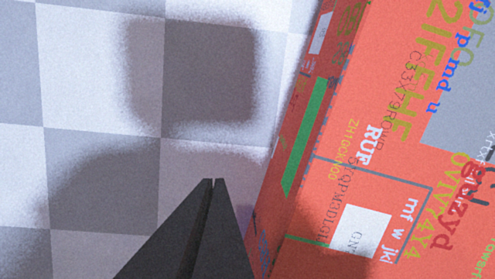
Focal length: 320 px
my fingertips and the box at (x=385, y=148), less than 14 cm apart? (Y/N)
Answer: Y
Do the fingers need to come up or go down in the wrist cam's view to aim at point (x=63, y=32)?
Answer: up
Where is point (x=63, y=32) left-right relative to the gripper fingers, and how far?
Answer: left by 5.7 cm
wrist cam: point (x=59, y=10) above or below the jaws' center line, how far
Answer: up by 6.2 cm
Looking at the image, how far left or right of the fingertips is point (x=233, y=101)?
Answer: right by 0.6 cm
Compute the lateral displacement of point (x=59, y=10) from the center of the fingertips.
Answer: left by 5.7 cm
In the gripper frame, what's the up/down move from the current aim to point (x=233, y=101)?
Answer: up by 2.9 cm
